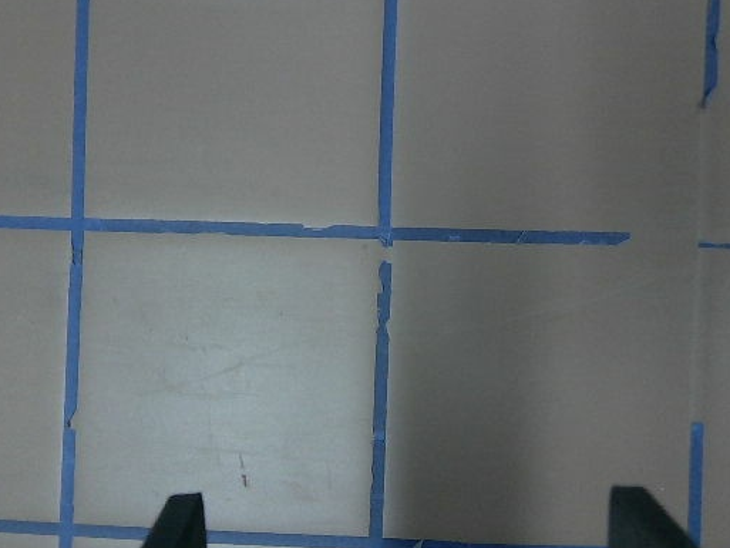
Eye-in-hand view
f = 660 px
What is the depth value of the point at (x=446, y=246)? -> Close to 508 mm.
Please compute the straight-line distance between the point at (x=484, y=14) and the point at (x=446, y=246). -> approx 180 mm
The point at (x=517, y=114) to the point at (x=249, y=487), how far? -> My estimate is 354 mm.
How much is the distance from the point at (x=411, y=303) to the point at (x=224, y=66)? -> I'd say 235 mm.
